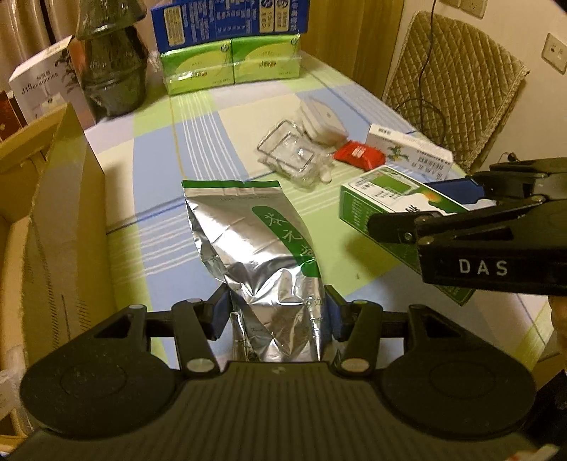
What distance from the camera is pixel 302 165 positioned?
30.3 centimetres

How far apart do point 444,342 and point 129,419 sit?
83mm

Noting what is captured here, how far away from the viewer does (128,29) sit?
0.303 m

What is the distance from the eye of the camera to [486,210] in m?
0.090

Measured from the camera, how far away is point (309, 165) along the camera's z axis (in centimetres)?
30.4

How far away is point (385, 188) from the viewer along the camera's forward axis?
0.569 ft

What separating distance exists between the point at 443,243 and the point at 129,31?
1.689 feet

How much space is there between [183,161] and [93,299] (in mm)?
218

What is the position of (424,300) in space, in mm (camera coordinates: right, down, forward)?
(144, 74, 226)

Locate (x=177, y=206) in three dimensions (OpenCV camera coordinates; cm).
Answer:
(-11.7, -2.2, 28.9)

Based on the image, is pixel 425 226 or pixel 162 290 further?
pixel 162 290

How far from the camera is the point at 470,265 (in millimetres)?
78

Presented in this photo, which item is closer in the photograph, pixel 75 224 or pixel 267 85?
pixel 75 224

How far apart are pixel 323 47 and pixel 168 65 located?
513mm

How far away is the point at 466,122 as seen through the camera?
59.8cm

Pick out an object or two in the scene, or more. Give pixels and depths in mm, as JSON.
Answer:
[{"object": "tall cardboard box", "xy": [53, 199], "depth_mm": 149}, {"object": "silver foil bag", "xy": [248, 241], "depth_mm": 140}]

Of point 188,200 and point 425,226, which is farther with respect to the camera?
point 188,200

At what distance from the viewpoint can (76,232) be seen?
181 mm
